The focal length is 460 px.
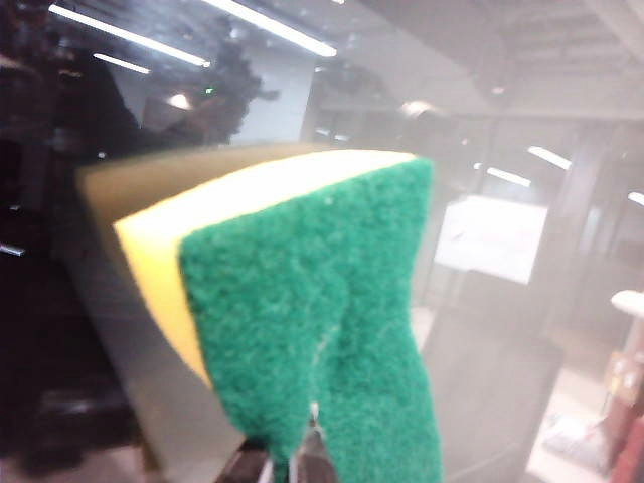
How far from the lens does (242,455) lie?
0.263ft

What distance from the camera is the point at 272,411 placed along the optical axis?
89 mm

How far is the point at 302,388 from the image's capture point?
0.302 ft

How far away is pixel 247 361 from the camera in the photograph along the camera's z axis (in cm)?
8.5

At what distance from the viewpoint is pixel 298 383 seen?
0.091m

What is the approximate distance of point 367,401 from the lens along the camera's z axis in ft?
0.349
